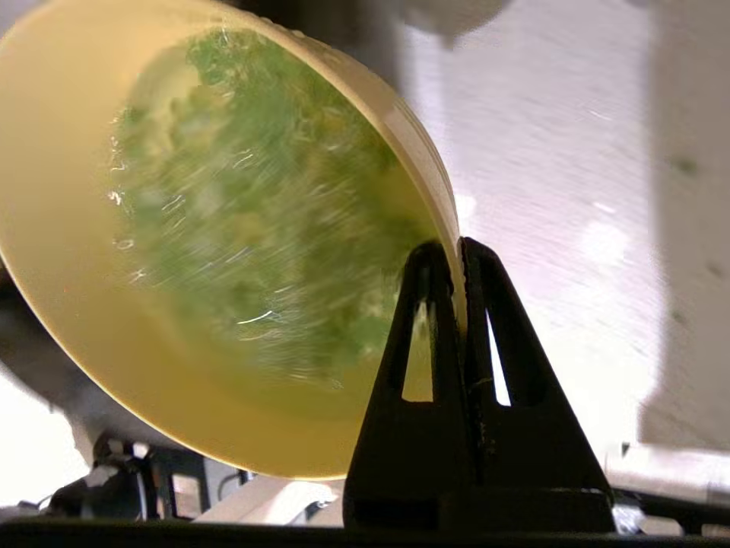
Input: camera to the point at (99,186) distance pls
[centimetres] No need to be exact.
Output: About 18 centimeters.
Input: camera to the point at (324,423) distance pls
[centimetres] No need to be exact.
Output: About 18 centimeters.
Input: camera to the point at (235,399) distance pls
[centimetres] No need to be exact.
Output: About 20 centimeters.
Input: camera to the point at (163,420) distance pls
[centimetres] No need to be exact.
Output: About 19 centimeters.
Input: camera to the point at (245,248) distance pls
[centimetres] No need to be exact.
Output: About 19 centimeters.
